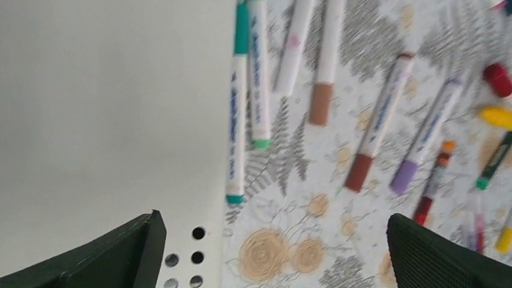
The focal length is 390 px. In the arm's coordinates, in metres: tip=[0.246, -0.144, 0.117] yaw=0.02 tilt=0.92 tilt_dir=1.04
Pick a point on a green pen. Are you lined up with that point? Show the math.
Green pen: at (483, 181)
Spot straight below the gripper: (190, 185)
Offset right in the image ≈ 0.328 m
Offset up in the image ≈ -0.030 m
Image right, in the arm's axes = (cos(yaw), sin(yaw)) = (cos(0.02), sin(0.02)) = (1.000, 0.020)
Image up, in the arm's axes = (-sin(yaw), cos(yaw)) = (-0.020, 1.000)
Move = offset right · image right + offset up · image up = 0.328 · (1.000, 0.020) + (-0.030) · (-0.020, 1.000) = (0.329, -0.023) m
Target = tip + move = (0.246, -0.144) + (0.329, -0.023) = (0.575, -0.167) m
Distance to move = √(0.329² + (-0.023)²) = 0.330 m
Lined up (within 0.02 m)? 0.330 ≥ 0.02, so no
